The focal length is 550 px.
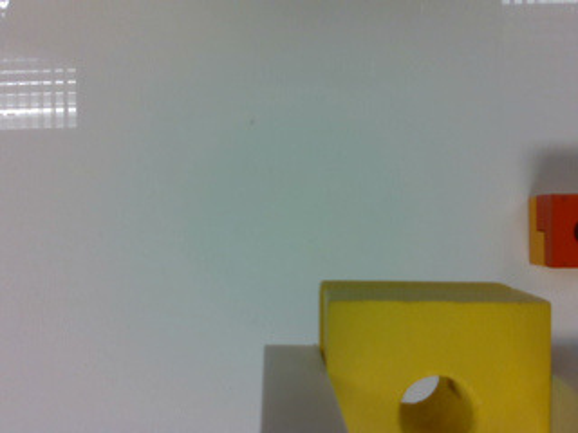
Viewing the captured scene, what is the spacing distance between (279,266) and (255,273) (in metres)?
0.01

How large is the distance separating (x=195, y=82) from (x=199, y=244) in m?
0.10

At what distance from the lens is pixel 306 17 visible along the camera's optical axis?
12.94 inches

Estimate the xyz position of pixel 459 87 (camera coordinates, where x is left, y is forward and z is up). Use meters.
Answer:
(-0.100, 0.328, 0.075)

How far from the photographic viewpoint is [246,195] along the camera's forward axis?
33.0 centimetres

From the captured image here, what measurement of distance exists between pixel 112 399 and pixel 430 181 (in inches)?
9.03

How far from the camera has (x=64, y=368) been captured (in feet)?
1.09

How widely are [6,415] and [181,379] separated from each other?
0.11 m

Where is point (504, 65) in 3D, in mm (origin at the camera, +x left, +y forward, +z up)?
(-126, 328, 88)

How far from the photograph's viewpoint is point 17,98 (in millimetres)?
331

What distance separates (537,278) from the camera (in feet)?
1.08

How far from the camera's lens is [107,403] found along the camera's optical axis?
0.33m

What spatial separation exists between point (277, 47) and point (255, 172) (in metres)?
0.07

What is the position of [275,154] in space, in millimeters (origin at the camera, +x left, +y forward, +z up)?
(9, 330, 37)

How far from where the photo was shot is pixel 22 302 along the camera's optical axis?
1.092 ft

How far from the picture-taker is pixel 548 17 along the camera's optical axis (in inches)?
12.88

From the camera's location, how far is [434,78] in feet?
1.08

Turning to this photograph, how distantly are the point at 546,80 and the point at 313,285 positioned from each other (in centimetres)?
18.3
